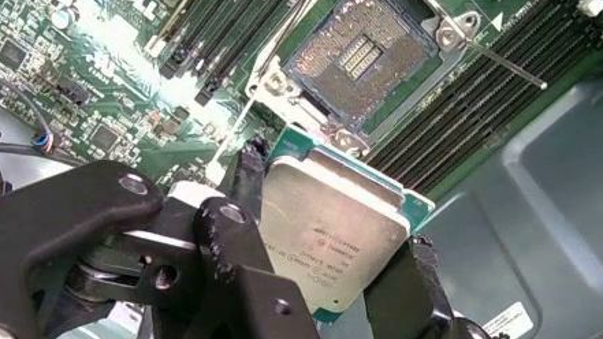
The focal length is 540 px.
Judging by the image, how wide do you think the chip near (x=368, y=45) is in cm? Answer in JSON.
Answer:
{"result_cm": 5.8}
